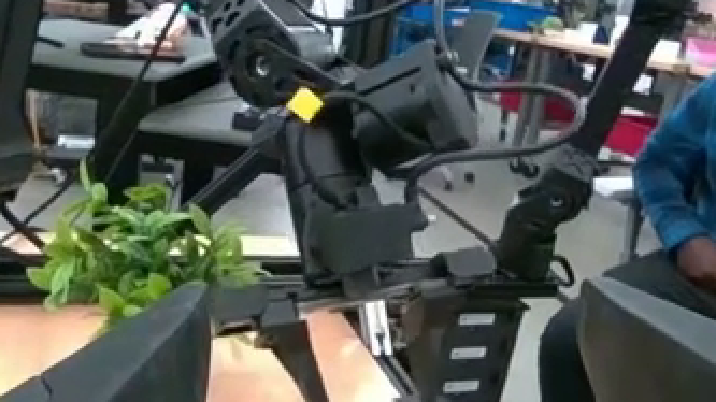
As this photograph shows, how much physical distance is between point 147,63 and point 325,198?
0.77 meters

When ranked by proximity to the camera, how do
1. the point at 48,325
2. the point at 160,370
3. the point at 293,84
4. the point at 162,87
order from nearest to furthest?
the point at 160,370 → the point at 293,84 → the point at 48,325 → the point at 162,87

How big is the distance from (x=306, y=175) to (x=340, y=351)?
0.852ft

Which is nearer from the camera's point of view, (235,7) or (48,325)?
(235,7)

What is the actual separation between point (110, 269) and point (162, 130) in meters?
0.66

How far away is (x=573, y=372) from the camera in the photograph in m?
1.24

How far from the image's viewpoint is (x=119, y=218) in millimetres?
473

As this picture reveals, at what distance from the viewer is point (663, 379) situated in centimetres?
8.5

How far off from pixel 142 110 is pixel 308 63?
0.74 metres

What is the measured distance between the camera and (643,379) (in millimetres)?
90

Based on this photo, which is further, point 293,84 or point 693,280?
point 693,280

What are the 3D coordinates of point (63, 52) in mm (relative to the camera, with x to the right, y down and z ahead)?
(-503, -253, 1155)

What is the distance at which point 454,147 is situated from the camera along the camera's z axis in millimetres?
431

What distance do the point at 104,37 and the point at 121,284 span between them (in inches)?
37.95

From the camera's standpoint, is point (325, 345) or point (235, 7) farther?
point (325, 345)

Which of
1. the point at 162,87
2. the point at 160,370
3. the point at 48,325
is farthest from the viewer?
the point at 162,87

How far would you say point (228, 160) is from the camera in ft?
3.52

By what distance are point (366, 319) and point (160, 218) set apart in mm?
259

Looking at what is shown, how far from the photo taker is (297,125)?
0.45 metres

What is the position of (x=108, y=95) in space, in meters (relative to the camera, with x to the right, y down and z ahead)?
(-0.400, -0.169, 1.090)

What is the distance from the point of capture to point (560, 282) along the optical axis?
84.1 cm

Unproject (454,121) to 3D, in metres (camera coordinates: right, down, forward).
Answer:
(0.058, -0.049, 0.426)

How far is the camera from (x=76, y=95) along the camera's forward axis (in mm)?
1089
